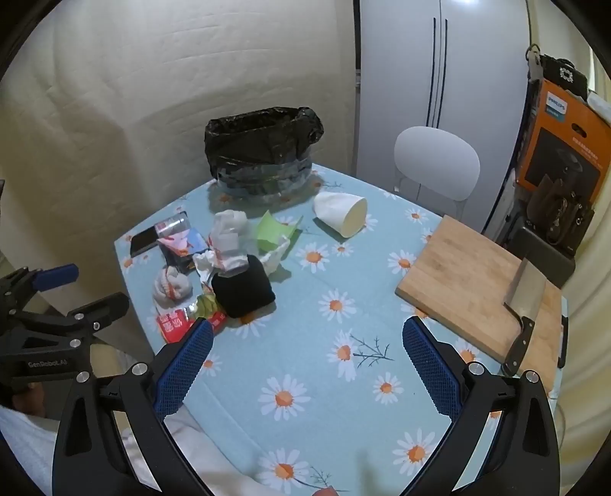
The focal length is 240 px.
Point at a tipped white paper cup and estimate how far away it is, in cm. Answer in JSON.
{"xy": [342, 216], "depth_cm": 40.9}
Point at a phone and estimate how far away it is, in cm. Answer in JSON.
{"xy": [143, 240], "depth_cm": 46.2}
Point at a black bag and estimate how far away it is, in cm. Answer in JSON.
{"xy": [264, 153], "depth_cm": 41.1}
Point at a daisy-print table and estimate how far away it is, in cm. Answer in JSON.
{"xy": [306, 343], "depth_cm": 30.3}
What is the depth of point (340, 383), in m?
0.261
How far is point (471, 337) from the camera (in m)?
0.266
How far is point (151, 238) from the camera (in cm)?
46.4
